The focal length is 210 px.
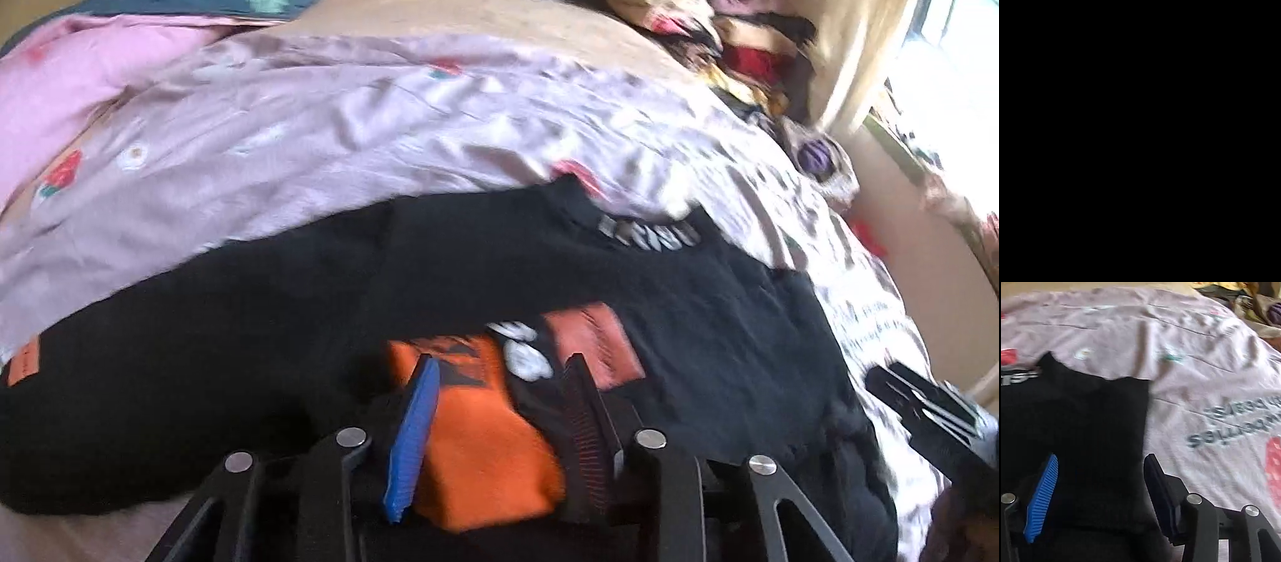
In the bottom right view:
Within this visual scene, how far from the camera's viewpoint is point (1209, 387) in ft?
0.86

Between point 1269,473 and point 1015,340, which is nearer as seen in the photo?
point 1269,473

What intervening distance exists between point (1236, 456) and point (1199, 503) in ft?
0.47

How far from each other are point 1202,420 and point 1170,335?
0.689 ft

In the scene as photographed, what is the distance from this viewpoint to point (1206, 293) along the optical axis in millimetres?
1204

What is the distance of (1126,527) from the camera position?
137 mm

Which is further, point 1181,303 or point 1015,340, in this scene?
point 1181,303

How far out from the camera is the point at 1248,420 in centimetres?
23.2

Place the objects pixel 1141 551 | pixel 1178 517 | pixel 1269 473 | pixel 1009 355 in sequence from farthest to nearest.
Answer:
pixel 1009 355 → pixel 1269 473 → pixel 1141 551 → pixel 1178 517

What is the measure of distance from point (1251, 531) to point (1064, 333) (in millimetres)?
396

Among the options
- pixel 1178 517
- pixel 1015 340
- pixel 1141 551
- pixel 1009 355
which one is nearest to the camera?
pixel 1178 517

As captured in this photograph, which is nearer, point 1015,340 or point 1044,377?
point 1044,377

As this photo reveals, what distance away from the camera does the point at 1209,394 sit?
25.5 centimetres

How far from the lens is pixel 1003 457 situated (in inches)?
6.59

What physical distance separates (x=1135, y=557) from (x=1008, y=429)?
17.6 cm

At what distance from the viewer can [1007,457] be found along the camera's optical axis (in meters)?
0.17

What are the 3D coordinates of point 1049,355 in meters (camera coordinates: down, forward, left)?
(-0.091, 0.253, 0.125)

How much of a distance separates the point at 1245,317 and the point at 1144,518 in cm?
134.6

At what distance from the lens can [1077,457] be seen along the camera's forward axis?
6.96 inches

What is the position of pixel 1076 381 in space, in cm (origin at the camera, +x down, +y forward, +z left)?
(-5.1, 24.5, 8.0)

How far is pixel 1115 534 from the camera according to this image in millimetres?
135

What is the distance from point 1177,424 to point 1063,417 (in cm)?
12.2

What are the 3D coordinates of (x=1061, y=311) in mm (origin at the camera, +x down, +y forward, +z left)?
(-268, 422, 184)
